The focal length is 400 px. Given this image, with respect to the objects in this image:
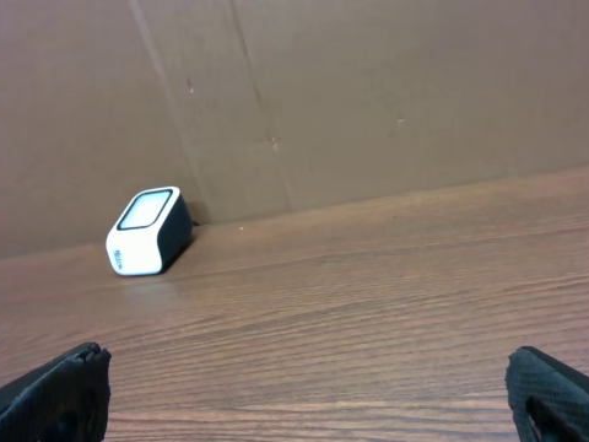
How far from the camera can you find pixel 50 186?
74.9cm

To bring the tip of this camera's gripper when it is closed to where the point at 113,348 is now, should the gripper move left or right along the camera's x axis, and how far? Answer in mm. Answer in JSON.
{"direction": "left", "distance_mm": 203}

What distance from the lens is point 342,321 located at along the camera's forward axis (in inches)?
15.30

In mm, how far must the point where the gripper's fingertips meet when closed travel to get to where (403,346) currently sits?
270

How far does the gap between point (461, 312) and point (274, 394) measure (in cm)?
18.2

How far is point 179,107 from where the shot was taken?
24.55 inches

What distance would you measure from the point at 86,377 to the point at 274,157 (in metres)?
0.563

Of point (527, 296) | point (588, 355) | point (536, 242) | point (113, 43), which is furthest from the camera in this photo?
point (113, 43)

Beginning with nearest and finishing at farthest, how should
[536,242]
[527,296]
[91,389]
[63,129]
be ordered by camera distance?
[91,389]
[527,296]
[536,242]
[63,129]

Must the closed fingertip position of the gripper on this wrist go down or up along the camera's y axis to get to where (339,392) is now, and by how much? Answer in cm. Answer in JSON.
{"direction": "down", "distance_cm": 10.2}

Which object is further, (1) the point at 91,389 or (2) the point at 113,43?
(2) the point at 113,43

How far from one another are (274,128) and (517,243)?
0.372 meters

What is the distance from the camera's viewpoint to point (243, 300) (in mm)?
468

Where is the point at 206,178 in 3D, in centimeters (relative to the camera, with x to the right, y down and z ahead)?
(-14.4, -7.1, 67.2)

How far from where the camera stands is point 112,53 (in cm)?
60.5

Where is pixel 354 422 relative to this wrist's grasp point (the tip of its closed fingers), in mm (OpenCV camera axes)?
(38, 112, 192)

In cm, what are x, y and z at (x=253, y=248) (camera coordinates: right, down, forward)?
(-5.8, 4.0, 58.1)

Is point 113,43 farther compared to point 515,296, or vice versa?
point 113,43

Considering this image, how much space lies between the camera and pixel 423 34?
51.3 centimetres

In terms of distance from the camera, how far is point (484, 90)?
1.734 ft

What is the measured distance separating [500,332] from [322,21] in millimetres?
436

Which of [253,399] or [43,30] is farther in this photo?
[43,30]

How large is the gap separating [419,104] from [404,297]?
0.297 metres

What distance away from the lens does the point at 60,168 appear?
2.380ft

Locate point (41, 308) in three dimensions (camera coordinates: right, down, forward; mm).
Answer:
(-357, 124, 582)

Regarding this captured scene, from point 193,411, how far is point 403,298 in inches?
8.54

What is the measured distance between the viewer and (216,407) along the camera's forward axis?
334 mm
